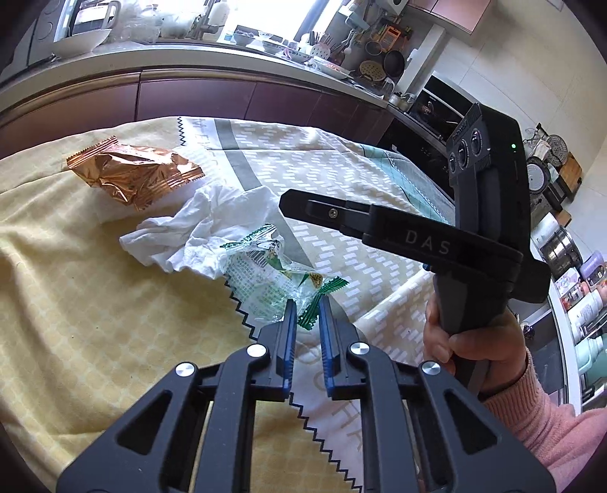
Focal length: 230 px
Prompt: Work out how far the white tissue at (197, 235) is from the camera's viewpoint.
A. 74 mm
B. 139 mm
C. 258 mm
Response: B

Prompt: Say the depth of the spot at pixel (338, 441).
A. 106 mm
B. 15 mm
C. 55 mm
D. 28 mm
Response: A

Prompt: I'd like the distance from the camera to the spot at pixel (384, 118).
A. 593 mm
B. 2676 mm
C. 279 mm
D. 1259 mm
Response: D

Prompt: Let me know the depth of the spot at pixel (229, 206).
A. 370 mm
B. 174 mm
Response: B

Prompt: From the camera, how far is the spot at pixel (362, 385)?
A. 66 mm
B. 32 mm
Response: A

